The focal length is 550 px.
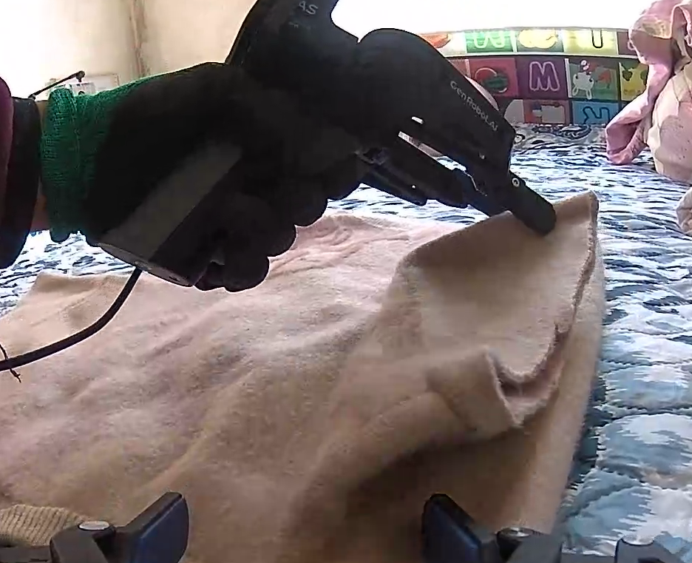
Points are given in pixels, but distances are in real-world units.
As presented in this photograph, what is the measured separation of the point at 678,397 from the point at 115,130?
26.5cm

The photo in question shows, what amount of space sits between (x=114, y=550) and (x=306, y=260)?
335 millimetres

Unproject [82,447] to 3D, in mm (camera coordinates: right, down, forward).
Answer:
(-116, 70, 214)

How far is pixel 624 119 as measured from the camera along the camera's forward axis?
1142mm

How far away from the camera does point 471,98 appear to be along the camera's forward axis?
0.776 ft

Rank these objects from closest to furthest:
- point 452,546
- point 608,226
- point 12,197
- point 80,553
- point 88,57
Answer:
1. point 80,553
2. point 452,546
3. point 12,197
4. point 608,226
5. point 88,57

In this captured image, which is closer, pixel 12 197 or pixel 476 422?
pixel 476 422

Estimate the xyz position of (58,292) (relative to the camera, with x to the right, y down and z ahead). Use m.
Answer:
(-0.249, 0.003, 0.436)

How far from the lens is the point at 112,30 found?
86.65 inches

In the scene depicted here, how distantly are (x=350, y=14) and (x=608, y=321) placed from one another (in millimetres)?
1996

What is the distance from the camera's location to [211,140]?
0.22 metres

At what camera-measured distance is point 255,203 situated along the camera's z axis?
0.738ft

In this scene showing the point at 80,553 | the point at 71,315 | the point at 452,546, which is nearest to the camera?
the point at 80,553

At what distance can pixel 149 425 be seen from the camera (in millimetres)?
230

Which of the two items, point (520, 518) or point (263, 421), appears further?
point (263, 421)

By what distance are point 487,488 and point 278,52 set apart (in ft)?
0.61

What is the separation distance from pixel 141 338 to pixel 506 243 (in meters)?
0.22

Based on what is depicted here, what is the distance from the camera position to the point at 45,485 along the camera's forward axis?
0.620 ft

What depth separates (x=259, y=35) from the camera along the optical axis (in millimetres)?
221

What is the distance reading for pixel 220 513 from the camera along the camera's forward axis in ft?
0.55

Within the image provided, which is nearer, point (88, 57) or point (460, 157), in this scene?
point (460, 157)

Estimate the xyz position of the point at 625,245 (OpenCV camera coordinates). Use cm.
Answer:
(25.4, -4.1, 45.9)

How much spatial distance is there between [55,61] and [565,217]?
2.28 m
